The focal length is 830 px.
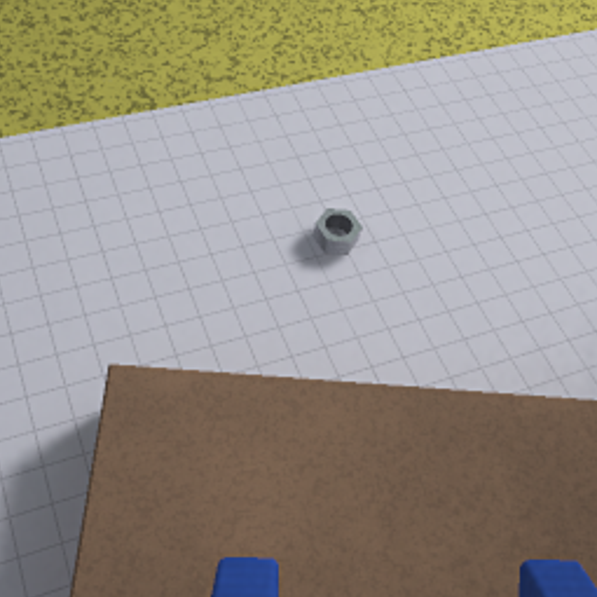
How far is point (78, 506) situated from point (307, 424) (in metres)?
0.060

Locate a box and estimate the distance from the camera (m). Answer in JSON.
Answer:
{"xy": [373, 511], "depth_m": 0.192}

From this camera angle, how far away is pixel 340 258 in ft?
0.853

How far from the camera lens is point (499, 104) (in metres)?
0.310

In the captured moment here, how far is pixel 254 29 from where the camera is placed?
1.729 meters

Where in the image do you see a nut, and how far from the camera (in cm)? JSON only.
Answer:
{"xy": [340, 223], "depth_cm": 26.5}

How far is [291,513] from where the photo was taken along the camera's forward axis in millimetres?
189

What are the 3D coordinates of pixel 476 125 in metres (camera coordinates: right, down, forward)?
(0.065, -0.063, 0.302)

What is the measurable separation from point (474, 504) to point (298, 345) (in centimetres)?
7.0

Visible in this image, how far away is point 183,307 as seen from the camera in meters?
0.243

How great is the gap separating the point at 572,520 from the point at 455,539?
2.9cm

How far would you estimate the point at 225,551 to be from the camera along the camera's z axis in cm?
18.3

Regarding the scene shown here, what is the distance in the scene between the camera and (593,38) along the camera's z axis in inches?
13.41

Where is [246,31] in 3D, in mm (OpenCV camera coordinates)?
(-107, -555, 1722)

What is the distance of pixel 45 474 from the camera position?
0.210 meters
